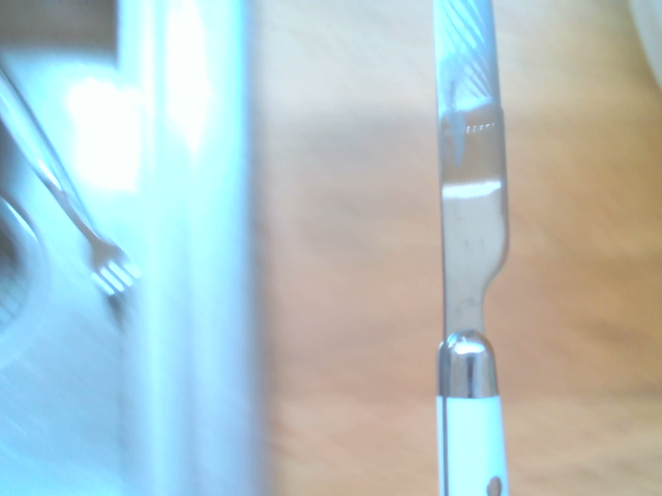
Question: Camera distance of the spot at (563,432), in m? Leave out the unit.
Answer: 0.209

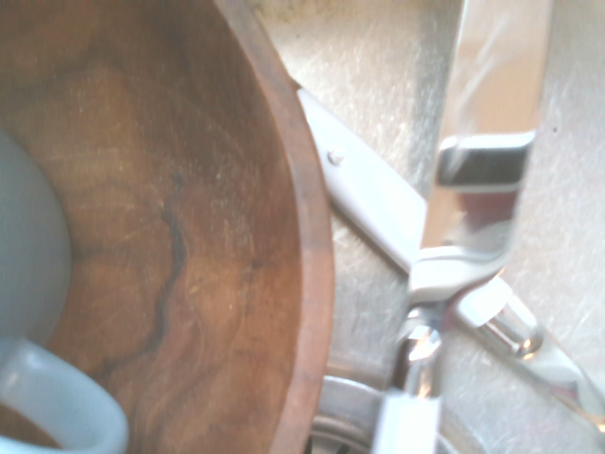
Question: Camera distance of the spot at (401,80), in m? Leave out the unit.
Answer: 0.160

